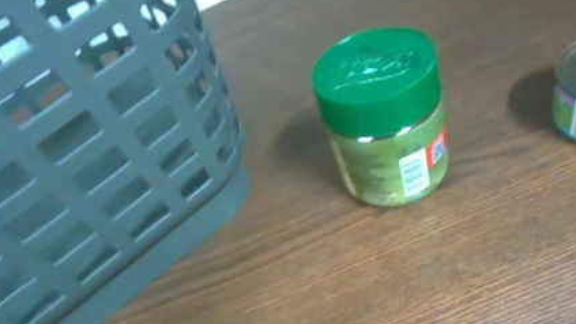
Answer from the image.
Would the right arm have the shorter reach to the green-lidded jar, if arms stood at the photo's left and right edges? Answer in JSON. Answer: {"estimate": "yes"}
A hand reaching in from which edge of the photo is less likely to knock the green-lidded jar, right or left? Answer in JSON. Answer: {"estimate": "left"}
